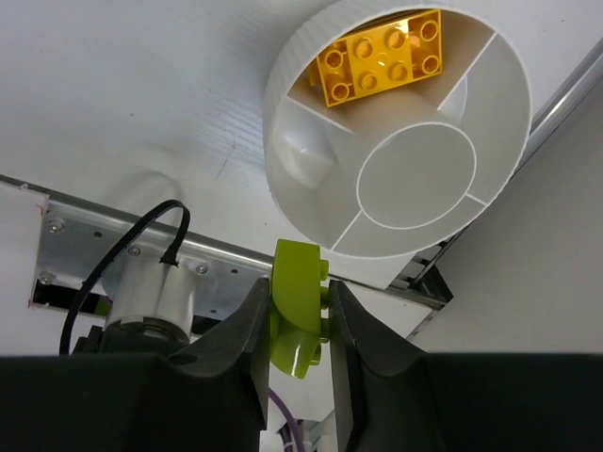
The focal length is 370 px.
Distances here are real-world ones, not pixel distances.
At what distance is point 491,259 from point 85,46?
400 mm

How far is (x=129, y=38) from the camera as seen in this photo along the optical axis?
23.1 cm

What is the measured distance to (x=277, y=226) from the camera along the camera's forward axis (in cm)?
33.9

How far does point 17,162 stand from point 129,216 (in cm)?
8.4

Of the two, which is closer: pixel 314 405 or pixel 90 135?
pixel 90 135

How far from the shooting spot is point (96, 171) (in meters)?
0.282

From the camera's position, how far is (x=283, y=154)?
0.274 m

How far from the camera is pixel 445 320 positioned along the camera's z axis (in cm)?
42.6

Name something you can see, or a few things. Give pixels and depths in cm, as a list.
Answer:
- dish (281, 141): 27.1 cm

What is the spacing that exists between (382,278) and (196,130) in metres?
0.242

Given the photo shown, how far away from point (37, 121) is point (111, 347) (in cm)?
16.6

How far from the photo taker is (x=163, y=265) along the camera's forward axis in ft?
1.014

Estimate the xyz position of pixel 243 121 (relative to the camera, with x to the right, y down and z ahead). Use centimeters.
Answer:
(-4.8, -8.1, 27.5)

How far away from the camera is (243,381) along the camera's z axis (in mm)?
69

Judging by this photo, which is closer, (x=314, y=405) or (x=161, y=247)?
(x=161, y=247)

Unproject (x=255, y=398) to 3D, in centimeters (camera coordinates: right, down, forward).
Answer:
(-1.2, 3.8, 8.4)

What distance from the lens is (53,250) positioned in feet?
0.939

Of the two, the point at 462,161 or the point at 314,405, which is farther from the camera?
the point at 314,405
